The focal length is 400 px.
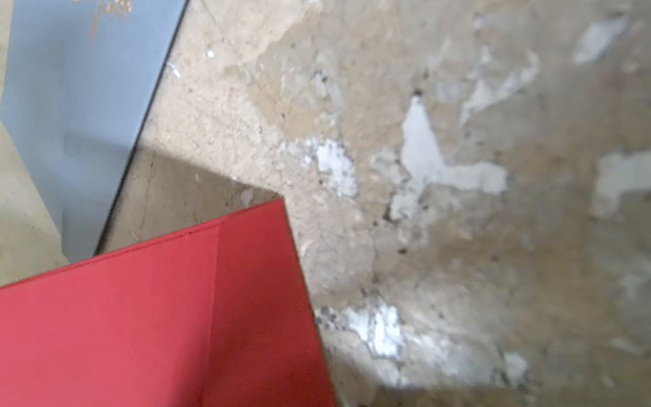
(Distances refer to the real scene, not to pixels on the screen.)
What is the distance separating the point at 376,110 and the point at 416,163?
13 mm

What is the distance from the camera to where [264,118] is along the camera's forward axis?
0.327 ft

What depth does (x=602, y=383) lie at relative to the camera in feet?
0.239

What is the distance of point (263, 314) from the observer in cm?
9.5

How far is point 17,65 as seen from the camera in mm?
172

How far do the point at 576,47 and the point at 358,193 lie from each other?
0.140ft

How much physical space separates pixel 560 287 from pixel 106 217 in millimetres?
146

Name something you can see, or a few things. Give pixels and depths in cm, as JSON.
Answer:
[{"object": "folded red panel", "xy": [261, 343], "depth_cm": 9.4}]

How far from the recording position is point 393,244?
3.44 inches

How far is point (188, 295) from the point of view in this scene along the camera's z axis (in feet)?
0.295

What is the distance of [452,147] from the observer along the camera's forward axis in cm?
7.8

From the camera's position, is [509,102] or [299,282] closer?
[509,102]

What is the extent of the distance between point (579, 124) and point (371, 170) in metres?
0.035

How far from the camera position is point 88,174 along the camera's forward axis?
0.149m

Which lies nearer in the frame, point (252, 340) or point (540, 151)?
point (540, 151)

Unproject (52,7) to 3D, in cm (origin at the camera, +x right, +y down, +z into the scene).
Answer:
(-11.0, -7.4, 14.5)

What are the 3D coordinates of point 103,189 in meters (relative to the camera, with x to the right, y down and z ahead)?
(-0.087, -0.005, 0.144)
